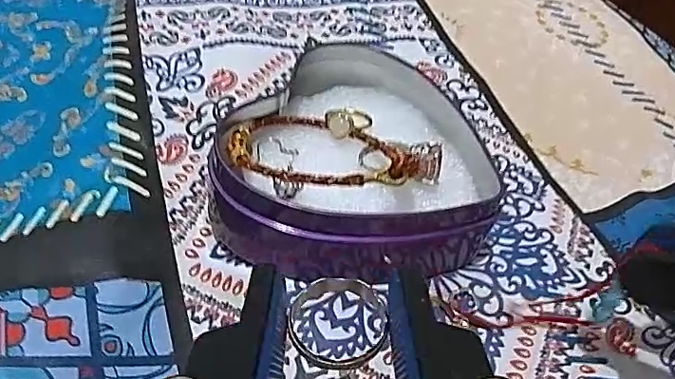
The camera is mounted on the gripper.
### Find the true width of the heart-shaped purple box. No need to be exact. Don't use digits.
ten centimetres

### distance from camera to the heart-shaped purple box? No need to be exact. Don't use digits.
eighteen centimetres

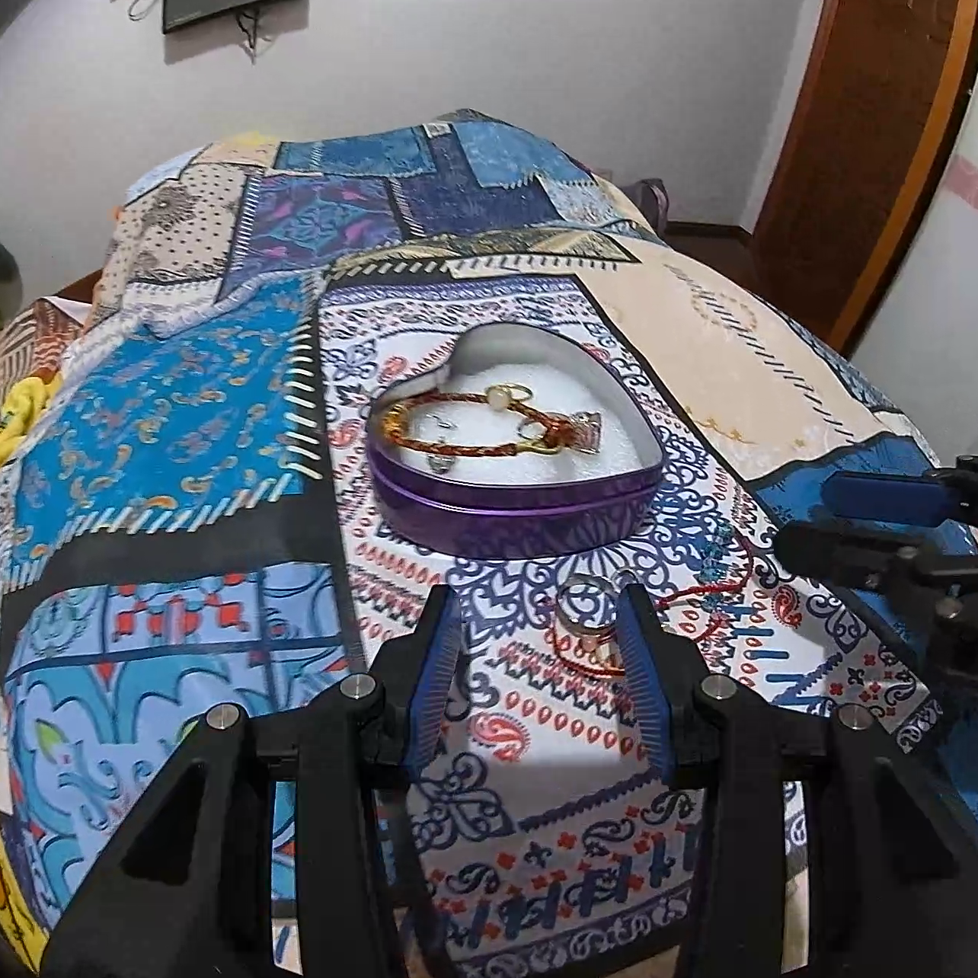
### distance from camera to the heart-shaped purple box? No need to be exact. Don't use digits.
fourteen centimetres

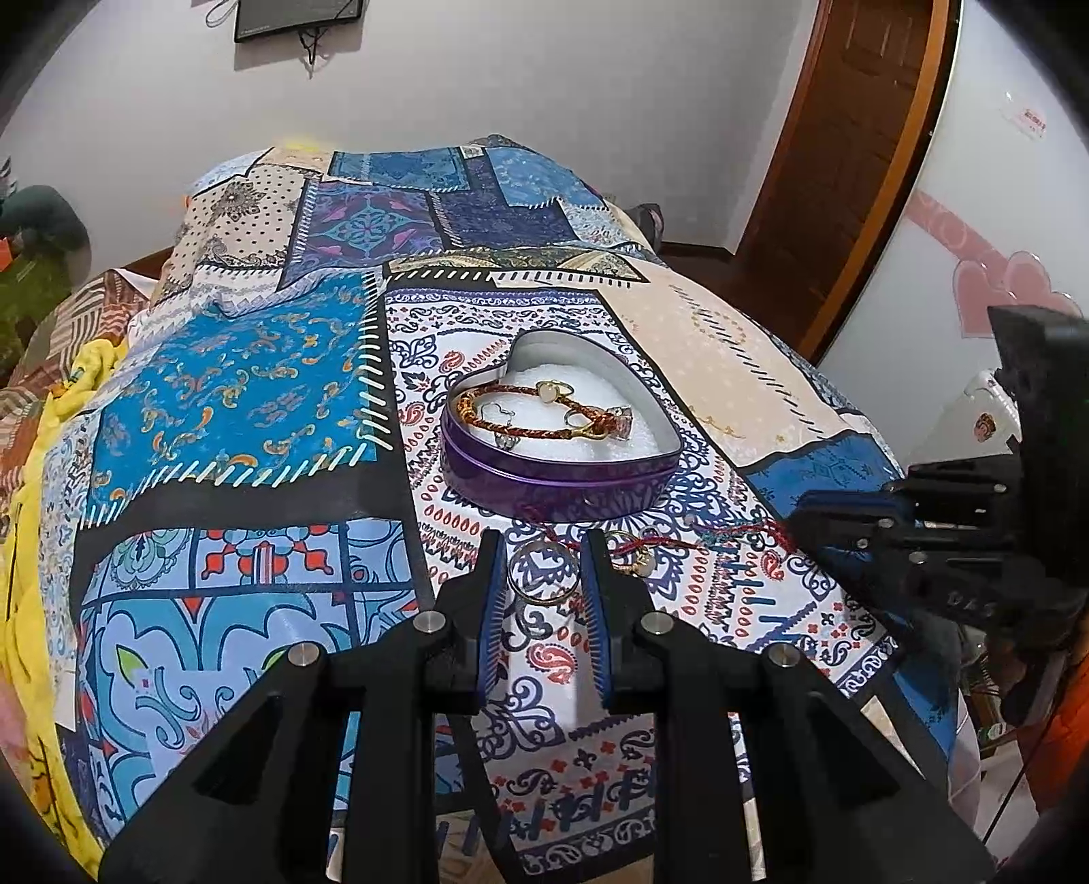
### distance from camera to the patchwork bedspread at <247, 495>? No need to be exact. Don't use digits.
fifteen centimetres

